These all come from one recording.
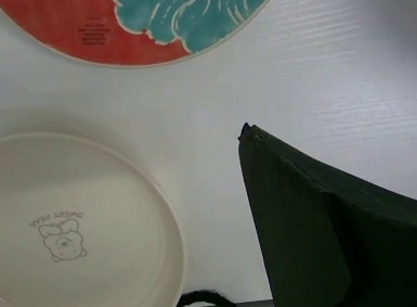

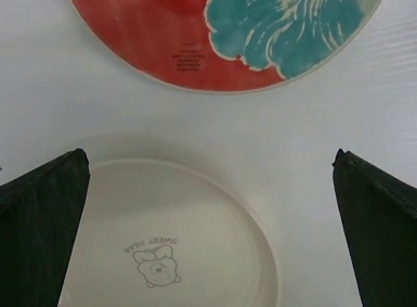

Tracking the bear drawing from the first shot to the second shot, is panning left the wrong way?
yes
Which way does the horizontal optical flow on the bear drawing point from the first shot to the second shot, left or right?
right
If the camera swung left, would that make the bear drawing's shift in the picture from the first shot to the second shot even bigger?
yes
